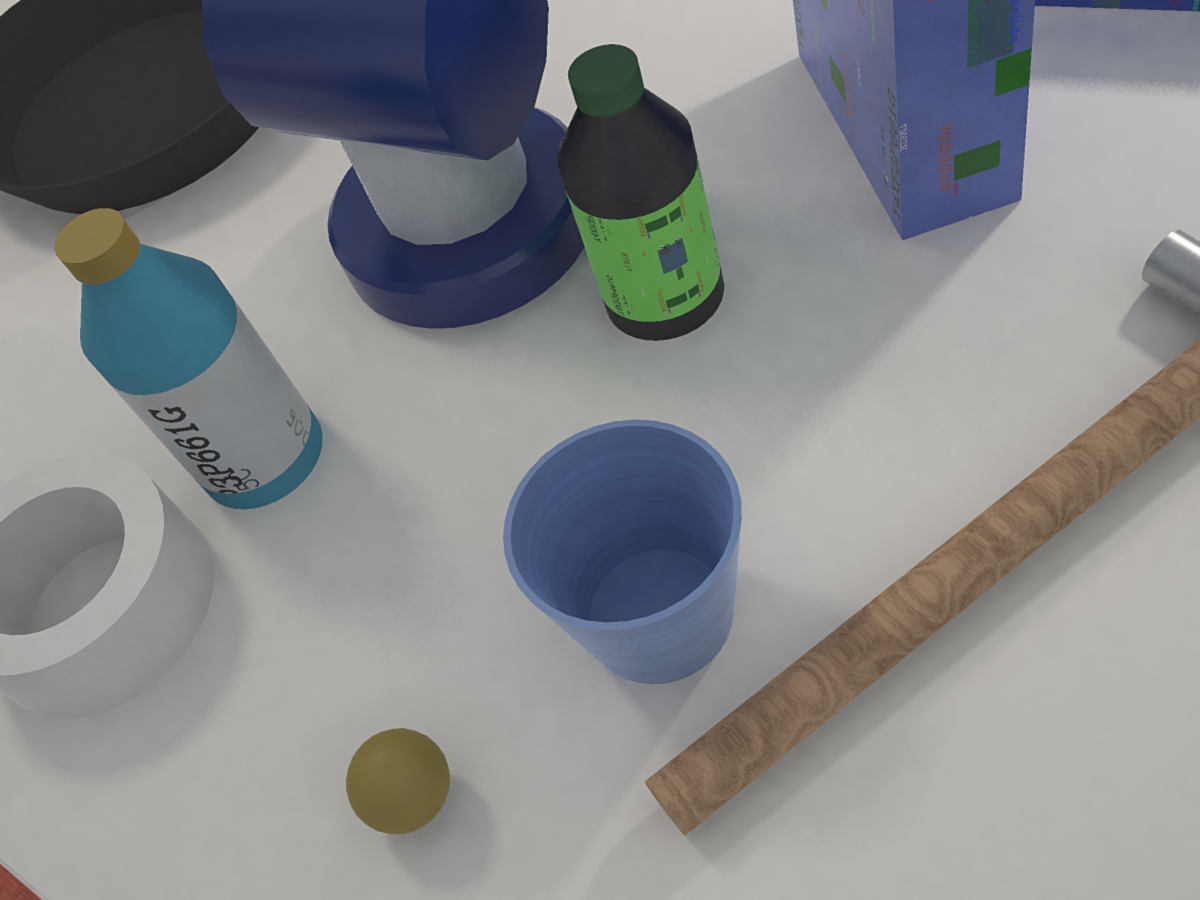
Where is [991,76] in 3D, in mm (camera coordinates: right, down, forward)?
(172, -164, 550)

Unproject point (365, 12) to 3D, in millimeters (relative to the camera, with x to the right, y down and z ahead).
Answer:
(-98, -182, 523)

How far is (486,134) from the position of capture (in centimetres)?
57.3

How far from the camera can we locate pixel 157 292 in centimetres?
52.1

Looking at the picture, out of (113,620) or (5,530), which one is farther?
(5,530)

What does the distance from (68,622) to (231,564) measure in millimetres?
82

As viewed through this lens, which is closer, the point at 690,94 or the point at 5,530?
the point at 5,530

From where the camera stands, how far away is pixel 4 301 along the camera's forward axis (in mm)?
749

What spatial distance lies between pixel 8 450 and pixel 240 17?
0.918 ft

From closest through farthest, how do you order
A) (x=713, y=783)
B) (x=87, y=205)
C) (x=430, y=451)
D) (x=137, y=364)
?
1. (x=713, y=783)
2. (x=137, y=364)
3. (x=430, y=451)
4. (x=87, y=205)

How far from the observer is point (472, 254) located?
632 millimetres

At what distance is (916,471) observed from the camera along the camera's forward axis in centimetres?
54.6

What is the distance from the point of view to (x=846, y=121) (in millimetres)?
652

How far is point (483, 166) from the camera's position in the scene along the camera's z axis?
0.61 m

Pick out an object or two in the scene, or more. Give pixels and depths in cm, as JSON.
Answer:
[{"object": "cup", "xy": [631, 546], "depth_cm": 54.4}, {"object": "ball", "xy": [397, 781], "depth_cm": 47.6}]

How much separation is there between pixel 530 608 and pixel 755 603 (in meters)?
0.10

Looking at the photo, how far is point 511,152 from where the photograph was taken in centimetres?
63.2

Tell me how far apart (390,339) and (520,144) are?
0.402ft
